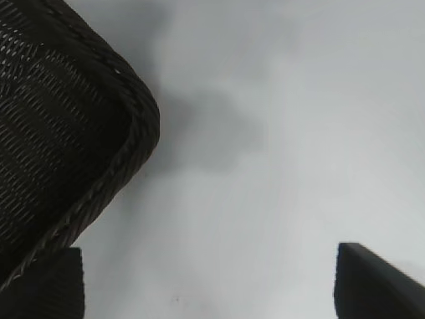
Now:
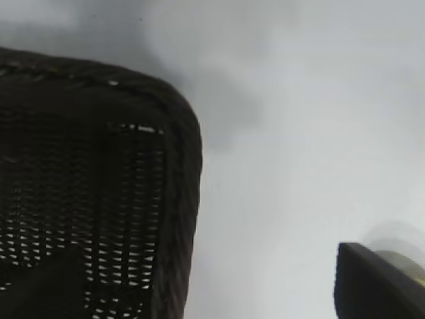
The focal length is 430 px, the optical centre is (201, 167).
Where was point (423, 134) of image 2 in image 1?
out of view
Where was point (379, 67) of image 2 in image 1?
[384, 106]
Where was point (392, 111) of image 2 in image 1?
[399, 149]
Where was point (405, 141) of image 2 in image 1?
[413, 178]
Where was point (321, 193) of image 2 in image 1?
[331, 231]
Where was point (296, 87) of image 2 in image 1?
[303, 125]
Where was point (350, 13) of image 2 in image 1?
[354, 55]
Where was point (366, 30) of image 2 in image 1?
[370, 70]
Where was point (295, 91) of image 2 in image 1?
[302, 129]
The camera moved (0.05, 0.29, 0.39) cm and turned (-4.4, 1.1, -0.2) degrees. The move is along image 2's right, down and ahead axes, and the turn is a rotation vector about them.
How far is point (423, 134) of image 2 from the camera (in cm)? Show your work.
Match in image 1: out of view, so can't triangulate
Depth by eye ≈ 29.0 cm
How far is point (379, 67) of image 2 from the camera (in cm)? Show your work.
Match in image 1: (384, 106)
Lens distortion: small
With the camera's turn undone = (384, 106) rotated by (4.4, -1.1, 0.2) degrees = (377, 73)
Shift in y = 73 - 67 = 6 px, too small to triangulate
Depth by eye ≈ 29.6 cm
